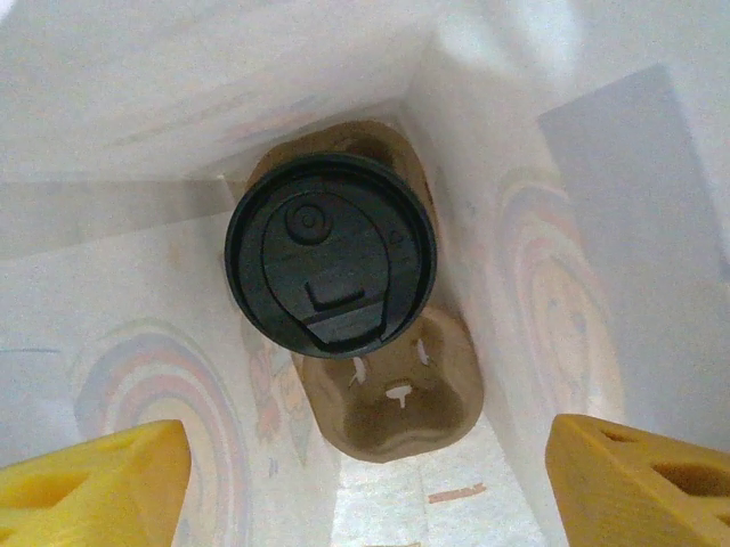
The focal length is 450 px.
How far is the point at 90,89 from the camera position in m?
0.087

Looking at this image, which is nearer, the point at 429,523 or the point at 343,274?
the point at 343,274

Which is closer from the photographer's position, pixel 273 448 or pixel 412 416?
pixel 273 448

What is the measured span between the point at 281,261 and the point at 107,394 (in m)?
0.074

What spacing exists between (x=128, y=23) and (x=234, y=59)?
0.031 metres

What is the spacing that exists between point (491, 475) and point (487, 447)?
25 millimetres

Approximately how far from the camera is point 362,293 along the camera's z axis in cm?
17.8

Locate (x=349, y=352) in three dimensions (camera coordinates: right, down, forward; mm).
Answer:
(-4, 32, 186)

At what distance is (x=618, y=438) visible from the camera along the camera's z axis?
79mm

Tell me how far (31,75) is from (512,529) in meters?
0.246

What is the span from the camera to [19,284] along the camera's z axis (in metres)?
0.107

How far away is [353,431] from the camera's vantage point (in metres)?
0.304

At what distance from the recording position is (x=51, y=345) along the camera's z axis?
0.113 metres

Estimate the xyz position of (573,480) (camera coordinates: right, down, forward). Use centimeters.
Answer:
(4.0, 3.9, 8.3)

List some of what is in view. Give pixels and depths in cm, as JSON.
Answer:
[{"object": "takeout coffee", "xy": [332, 255], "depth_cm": 17.3}, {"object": "brown cardboard carrier", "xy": [399, 399], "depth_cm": 32.4}]

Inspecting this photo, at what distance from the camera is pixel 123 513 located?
2.77 inches

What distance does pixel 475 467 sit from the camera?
264mm

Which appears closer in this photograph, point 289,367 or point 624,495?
point 624,495
